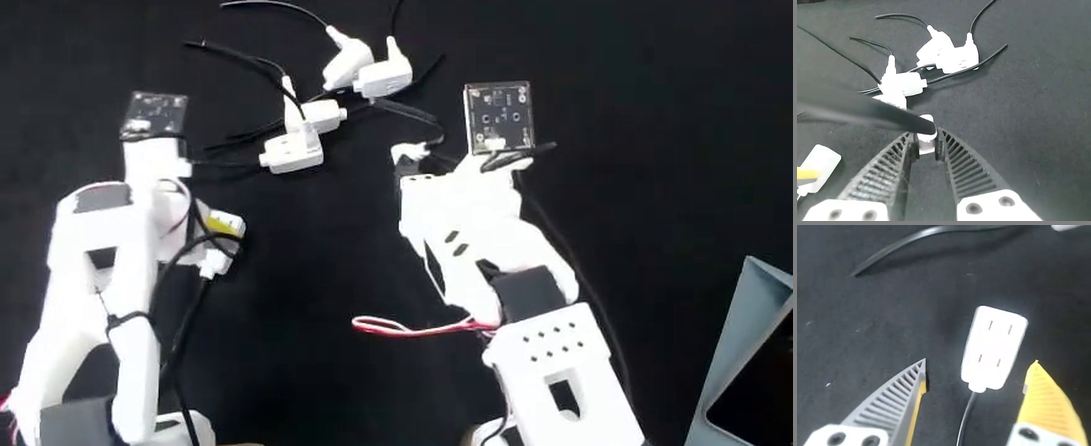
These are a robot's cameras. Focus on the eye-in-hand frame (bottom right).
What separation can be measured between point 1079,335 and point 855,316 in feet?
0.511

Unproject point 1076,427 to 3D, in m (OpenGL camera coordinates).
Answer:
(0.050, -0.034, -0.076)

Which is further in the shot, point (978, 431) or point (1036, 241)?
point (978, 431)

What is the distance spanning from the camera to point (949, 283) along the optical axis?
0.142 meters

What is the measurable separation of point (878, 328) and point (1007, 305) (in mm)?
91

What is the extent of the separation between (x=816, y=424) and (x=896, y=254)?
0.146 metres

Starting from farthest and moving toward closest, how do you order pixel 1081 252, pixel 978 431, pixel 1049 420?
pixel 978 431
pixel 1081 252
pixel 1049 420

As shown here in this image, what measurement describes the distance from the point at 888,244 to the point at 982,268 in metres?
0.065

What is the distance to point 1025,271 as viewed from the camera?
13.7cm

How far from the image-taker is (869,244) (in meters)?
0.141

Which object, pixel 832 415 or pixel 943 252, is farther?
pixel 832 415

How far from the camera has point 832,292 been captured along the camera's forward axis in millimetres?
148

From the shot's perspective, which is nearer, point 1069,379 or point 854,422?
point 854,422

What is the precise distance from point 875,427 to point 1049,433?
61 millimetres

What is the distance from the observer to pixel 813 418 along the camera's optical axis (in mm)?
167

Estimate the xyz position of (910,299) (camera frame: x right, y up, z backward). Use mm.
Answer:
(-20, 23, -145)

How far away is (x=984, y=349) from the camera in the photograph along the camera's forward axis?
137 mm

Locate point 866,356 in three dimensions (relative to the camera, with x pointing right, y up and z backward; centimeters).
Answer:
(-5.3, -1.7, -15.4)

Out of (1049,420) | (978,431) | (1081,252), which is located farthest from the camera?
(978,431)

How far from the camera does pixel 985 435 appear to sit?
159mm

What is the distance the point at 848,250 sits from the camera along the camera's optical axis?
14.3 centimetres

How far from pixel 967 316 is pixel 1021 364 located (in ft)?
0.167

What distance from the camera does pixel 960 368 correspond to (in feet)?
0.496
